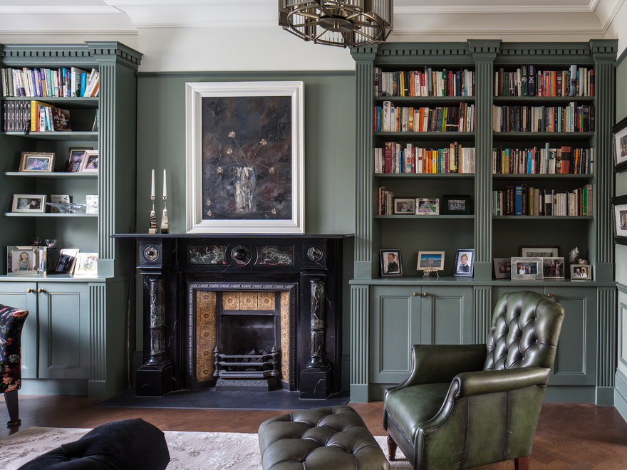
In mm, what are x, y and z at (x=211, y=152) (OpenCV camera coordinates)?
(-894, -727, 4146)

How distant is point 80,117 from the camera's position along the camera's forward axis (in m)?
4.33

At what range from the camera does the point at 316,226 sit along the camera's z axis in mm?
4164

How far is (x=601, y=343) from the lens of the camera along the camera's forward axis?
3.66 metres

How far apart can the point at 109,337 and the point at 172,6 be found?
2843 millimetres

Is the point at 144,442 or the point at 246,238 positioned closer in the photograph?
the point at 144,442

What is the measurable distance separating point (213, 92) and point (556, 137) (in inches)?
117

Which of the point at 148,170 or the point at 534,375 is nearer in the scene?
the point at 534,375

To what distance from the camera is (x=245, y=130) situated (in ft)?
13.5

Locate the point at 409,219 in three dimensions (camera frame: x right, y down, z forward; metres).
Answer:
(0.86, -0.14, 4.19)

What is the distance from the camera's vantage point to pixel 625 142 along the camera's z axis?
3365mm

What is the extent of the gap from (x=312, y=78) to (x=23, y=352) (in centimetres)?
335

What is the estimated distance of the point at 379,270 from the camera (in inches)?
161

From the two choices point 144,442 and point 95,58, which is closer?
point 144,442

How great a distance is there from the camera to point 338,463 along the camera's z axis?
6.37 ft

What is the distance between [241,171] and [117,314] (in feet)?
5.30

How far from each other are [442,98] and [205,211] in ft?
7.28

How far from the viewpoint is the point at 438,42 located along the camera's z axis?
3.83 metres

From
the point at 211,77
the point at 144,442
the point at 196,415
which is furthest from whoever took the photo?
the point at 211,77

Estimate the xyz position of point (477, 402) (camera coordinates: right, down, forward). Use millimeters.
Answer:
(798, 818, 2281)

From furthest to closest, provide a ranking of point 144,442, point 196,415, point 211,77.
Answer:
point 211,77 → point 196,415 → point 144,442

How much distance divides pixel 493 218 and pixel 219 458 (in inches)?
110

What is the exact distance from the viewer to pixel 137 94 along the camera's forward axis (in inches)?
168
